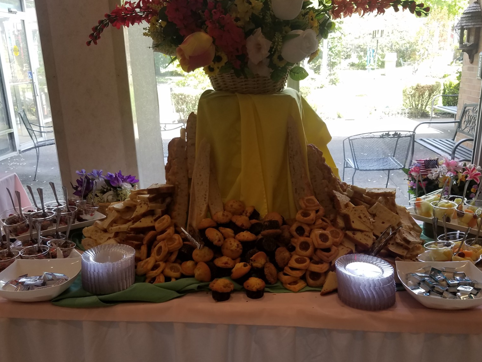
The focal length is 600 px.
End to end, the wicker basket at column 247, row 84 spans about 25 cm.
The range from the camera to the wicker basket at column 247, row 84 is 196 cm.
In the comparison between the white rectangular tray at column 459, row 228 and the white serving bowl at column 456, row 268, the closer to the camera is the white serving bowl.
